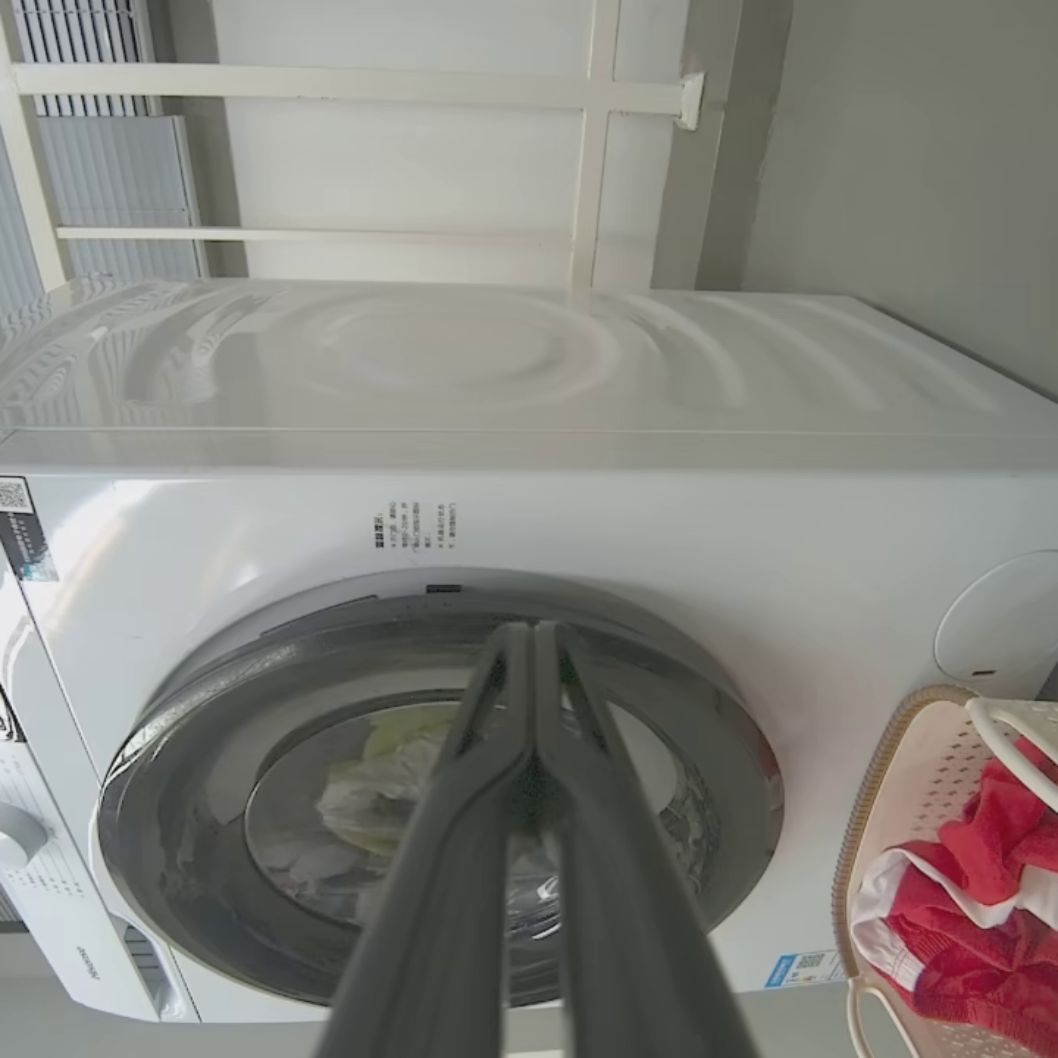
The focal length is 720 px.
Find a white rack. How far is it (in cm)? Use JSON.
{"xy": [592, 93], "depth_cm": 90.6}
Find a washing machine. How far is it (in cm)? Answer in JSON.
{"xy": [188, 519], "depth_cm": 37.2}
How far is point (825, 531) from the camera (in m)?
0.395
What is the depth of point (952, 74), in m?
0.577
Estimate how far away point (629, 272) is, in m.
1.058
